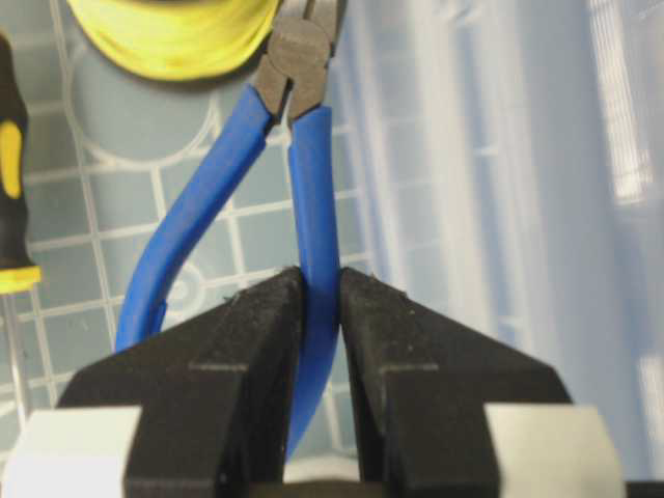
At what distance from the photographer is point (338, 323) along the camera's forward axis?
0.15 metres

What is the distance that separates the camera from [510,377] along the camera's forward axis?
8.6 centimetres

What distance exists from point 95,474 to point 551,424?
0.05 meters

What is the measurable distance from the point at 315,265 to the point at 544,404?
6.7 centimetres

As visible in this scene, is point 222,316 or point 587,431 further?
point 222,316

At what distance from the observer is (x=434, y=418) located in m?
0.08

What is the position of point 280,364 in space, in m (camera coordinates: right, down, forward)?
(-0.008, 0.019, 0.118)

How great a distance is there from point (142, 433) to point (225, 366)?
0.01m

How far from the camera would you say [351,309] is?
0.13 metres

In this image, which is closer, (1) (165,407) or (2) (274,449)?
(1) (165,407)

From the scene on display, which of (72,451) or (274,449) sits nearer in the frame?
(72,451)

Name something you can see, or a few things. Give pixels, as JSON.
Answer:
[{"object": "toolbox", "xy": [498, 157]}]

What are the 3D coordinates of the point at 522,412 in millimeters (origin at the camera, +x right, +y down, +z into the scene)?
(23, 18, 79)

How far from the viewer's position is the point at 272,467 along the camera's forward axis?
0.12 m

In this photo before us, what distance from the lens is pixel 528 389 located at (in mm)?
83

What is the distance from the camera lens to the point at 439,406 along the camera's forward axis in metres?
0.08

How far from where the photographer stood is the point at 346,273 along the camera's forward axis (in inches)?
5.65

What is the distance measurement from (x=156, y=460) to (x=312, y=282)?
0.222 feet
